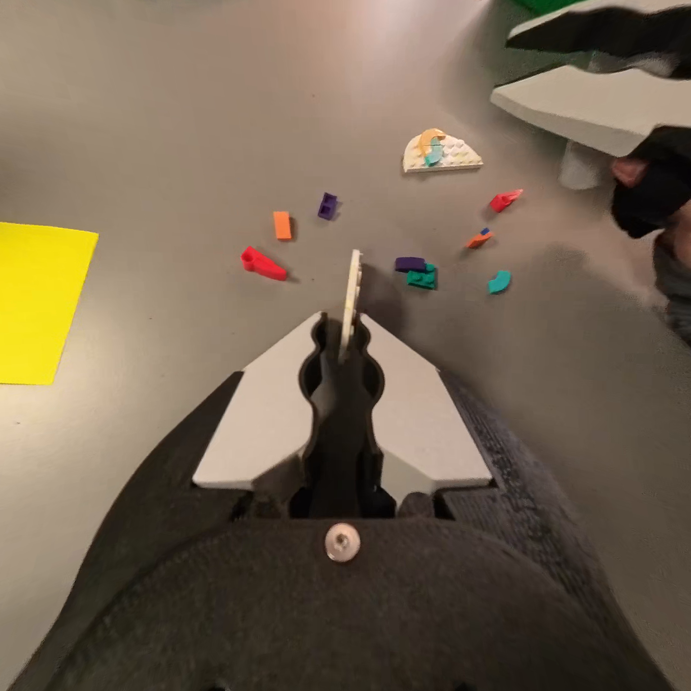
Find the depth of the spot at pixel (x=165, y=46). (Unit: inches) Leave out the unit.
7.6
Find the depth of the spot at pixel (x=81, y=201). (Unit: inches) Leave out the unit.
5.9
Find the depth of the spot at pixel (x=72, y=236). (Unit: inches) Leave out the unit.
5.7
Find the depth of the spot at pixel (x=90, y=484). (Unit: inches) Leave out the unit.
4.6
